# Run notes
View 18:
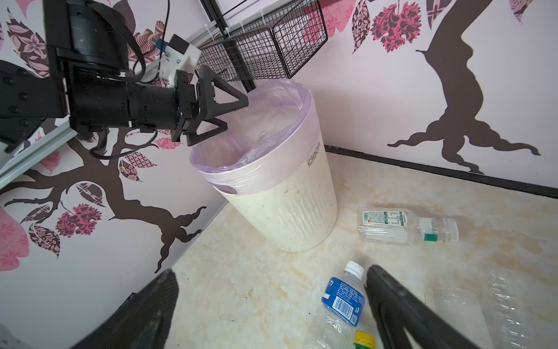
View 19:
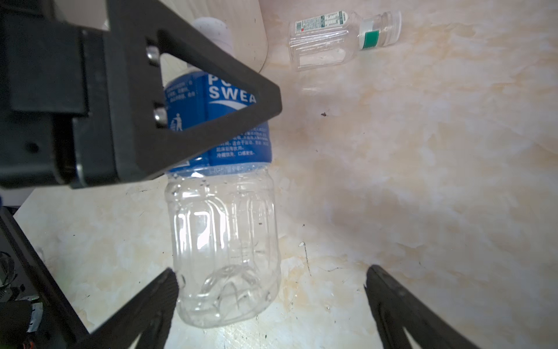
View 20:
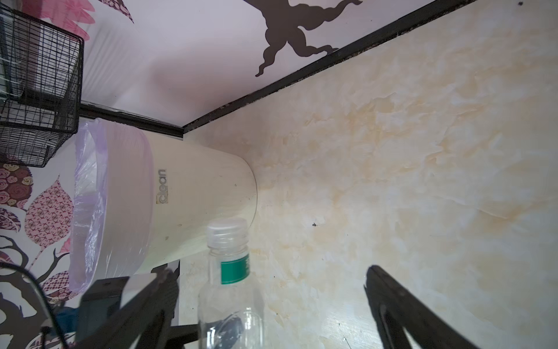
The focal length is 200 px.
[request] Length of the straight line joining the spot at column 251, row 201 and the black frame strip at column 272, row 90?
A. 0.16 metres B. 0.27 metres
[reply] B. 0.27 metres
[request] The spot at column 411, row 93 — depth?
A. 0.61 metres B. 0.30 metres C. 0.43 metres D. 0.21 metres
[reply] B. 0.30 metres
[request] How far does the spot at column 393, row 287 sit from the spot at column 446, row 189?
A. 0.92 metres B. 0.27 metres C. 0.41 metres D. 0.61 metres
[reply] B. 0.27 metres
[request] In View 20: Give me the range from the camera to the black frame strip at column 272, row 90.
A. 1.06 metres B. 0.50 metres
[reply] B. 0.50 metres
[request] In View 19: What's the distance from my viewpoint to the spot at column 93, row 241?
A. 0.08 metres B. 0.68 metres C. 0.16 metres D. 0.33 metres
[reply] D. 0.33 metres
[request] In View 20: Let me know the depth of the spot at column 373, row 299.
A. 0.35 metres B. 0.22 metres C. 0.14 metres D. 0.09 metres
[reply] D. 0.09 metres
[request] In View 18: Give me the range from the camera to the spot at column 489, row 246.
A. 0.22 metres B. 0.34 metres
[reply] B. 0.34 metres
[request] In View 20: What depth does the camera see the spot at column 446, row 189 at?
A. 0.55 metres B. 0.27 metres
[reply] B. 0.27 metres
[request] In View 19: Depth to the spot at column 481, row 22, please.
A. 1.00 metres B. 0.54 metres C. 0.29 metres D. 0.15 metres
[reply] C. 0.29 metres
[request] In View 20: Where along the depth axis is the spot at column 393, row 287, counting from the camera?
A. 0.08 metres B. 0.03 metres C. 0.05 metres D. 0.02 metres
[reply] A. 0.08 metres
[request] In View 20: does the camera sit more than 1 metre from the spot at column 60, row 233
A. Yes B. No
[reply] B. No
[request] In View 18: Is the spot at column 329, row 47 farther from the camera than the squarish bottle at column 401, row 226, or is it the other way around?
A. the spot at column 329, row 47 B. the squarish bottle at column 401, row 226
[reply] A. the spot at column 329, row 47
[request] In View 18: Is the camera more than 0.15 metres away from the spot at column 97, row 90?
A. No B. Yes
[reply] B. Yes
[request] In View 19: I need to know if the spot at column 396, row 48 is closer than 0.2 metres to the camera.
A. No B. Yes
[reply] A. No
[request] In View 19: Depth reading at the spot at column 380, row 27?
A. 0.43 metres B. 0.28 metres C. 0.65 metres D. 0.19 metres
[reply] B. 0.28 metres
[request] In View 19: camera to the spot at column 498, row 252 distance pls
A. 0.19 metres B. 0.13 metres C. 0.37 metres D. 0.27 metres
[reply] A. 0.19 metres
